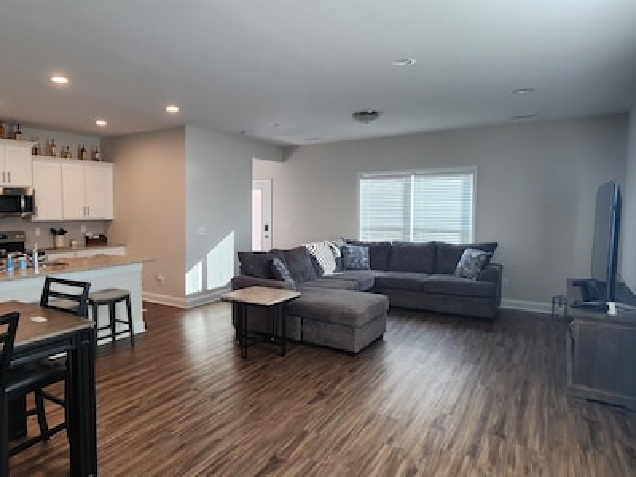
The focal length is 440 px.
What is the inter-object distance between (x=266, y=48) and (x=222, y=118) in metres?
2.49

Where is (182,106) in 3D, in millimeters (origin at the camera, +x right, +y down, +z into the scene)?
(-1518, -1469, 4677)

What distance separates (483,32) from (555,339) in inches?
139

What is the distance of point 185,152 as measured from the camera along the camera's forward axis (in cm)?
577

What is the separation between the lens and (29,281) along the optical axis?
3.56 meters

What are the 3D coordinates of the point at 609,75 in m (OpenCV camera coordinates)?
(2.47, -1.41, 4.23)

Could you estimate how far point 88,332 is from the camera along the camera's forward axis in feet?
6.86

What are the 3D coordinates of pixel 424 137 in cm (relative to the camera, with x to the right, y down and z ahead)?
(157, -153, 702)

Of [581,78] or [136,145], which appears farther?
[136,145]

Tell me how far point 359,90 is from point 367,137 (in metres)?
3.04

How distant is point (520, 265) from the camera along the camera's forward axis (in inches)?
259

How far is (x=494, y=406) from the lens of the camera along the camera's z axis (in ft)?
11.1

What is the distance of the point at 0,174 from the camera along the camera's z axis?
500 centimetres

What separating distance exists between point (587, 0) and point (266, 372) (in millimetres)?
3317

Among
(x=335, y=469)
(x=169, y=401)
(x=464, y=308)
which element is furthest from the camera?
(x=464, y=308)

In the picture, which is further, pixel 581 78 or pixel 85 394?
pixel 581 78

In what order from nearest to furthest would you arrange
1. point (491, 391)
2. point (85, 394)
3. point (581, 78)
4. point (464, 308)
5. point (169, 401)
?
point (85, 394) < point (169, 401) < point (491, 391) < point (581, 78) < point (464, 308)

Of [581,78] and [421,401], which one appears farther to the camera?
[581,78]

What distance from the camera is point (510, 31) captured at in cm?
305

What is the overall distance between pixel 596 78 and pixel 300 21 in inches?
118

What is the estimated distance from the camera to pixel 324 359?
4.17 metres

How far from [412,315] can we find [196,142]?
375 centimetres

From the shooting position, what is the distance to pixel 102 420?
2.75 m
